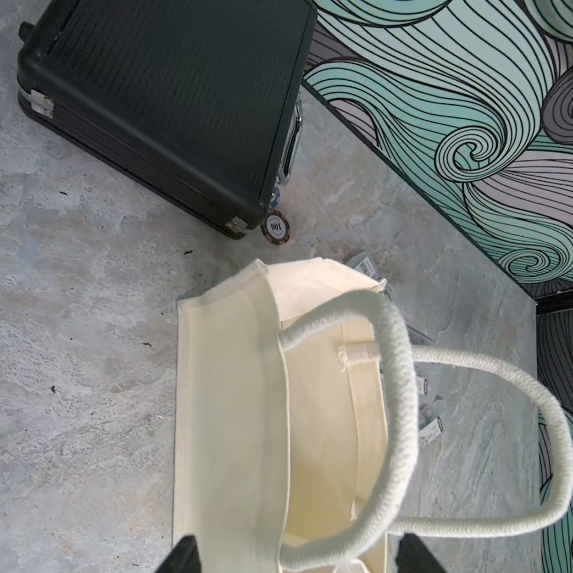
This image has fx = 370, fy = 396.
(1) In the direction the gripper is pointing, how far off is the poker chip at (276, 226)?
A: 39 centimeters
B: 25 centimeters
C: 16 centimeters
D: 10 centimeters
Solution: A: 39 centimeters
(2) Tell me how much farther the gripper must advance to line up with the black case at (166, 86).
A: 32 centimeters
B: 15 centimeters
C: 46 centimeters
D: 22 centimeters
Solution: A: 32 centimeters
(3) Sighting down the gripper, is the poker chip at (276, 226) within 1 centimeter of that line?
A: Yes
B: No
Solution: B: No
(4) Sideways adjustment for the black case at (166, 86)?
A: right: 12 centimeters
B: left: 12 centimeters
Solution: B: left: 12 centimeters
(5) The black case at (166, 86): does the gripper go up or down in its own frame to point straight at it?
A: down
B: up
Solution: B: up
